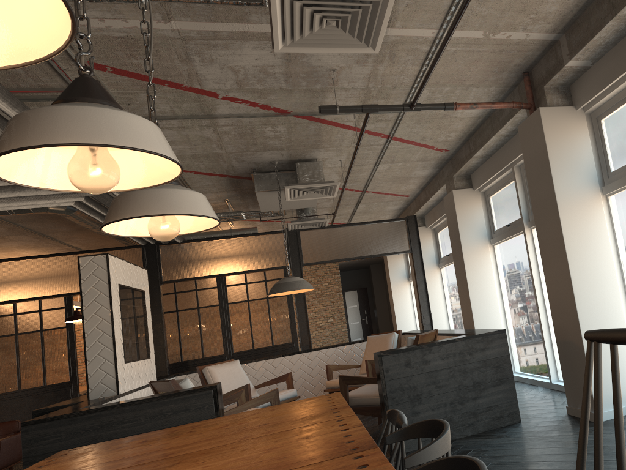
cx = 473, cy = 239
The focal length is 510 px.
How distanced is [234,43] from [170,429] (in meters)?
2.51

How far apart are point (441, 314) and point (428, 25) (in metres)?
6.60

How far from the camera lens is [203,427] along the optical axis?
2128mm

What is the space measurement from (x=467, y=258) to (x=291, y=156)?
2593 mm

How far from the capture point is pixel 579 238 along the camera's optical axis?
14.2 feet

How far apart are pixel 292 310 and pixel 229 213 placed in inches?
93.2

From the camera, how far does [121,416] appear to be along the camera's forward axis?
3566mm

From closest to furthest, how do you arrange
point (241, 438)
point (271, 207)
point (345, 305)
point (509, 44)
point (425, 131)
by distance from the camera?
1. point (241, 438)
2. point (509, 44)
3. point (425, 131)
4. point (271, 207)
5. point (345, 305)

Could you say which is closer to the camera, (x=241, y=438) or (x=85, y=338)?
(x=241, y=438)

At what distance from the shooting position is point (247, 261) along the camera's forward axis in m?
7.88

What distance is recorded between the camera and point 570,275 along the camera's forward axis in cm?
423

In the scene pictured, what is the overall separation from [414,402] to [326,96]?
2748 millimetres

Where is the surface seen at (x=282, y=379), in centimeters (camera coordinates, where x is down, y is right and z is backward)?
(170, -235, -623)

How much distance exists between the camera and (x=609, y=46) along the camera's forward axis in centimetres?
393

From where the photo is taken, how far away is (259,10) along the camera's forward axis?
315 cm

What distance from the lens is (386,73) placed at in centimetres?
424

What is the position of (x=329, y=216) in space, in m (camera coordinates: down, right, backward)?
(-0.43, -2.70, -9.48)

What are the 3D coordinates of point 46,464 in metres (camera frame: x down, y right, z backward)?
(0.83, -1.59, -1.89)

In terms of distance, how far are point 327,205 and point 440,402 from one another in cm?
518

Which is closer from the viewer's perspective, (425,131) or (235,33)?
(235,33)

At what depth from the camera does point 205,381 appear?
19.4ft

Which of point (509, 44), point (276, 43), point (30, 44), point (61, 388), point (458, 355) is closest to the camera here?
point (30, 44)

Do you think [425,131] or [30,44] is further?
[425,131]
